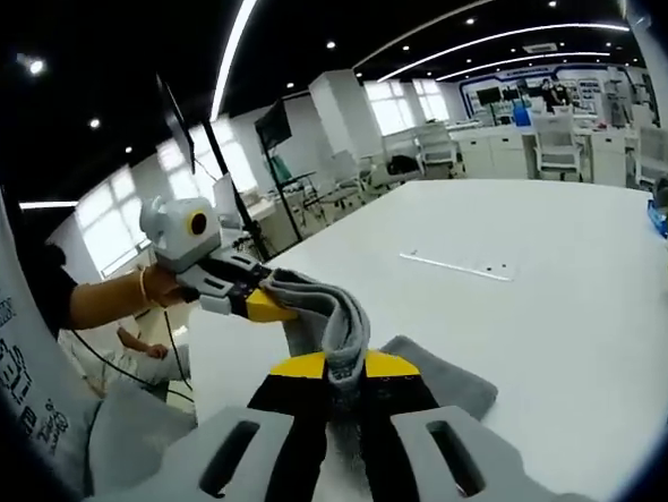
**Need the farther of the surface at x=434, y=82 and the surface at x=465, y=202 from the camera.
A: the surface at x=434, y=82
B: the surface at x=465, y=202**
A: the surface at x=434, y=82

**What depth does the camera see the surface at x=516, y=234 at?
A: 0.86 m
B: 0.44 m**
B: 0.44 m

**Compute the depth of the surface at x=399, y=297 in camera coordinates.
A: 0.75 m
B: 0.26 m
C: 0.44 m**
C: 0.44 m

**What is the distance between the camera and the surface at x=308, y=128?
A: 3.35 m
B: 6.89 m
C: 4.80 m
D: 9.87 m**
C: 4.80 m

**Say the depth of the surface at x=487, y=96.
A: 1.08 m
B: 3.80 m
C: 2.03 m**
B: 3.80 m

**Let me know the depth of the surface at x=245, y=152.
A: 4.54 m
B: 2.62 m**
A: 4.54 m

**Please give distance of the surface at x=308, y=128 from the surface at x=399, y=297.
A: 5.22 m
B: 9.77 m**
A: 5.22 m

